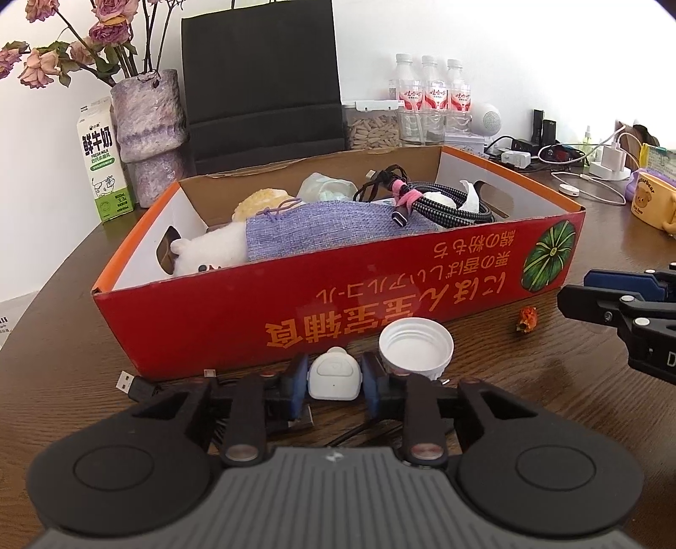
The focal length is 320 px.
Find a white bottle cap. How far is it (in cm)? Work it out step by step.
Pixel: (416, 346)
Endpoints: (378, 341), (453, 353)
Size in pixels = sqrt((453 - 378)^2 + (353 - 341)^2) = 76 px
True size ≈ 3.9 cm
Distance from the camera = focal length * true size / size in pixels = 320 * 3.9 / 76 = 16.4 cm
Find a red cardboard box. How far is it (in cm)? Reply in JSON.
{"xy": [380, 296], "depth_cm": 17.0}
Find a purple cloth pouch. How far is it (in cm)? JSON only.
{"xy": [321, 228], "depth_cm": 21.7}
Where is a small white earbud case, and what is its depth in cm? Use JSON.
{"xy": [334, 378], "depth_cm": 12.4}
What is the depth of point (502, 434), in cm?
6.0
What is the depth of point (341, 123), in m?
0.485
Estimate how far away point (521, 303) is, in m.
0.209
